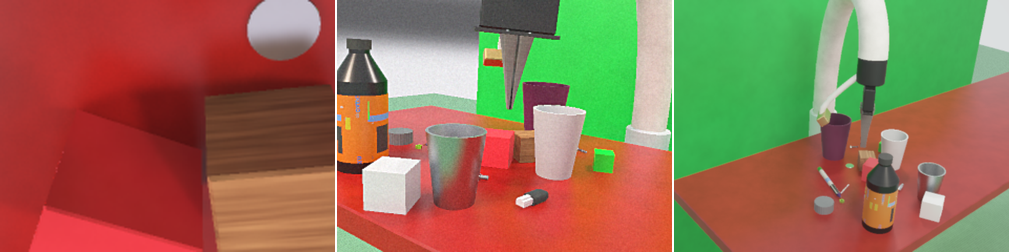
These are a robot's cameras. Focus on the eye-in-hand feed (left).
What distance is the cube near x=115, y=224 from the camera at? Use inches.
approximately 5.5 inches

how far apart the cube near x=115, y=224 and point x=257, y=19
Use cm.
approximately 7.3 centimetres

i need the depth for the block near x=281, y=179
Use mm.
approximately 133 millimetres

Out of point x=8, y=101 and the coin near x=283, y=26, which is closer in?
the coin near x=283, y=26

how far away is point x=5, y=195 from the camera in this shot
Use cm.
approximately 20.0 centimetres

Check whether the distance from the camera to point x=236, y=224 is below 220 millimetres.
yes

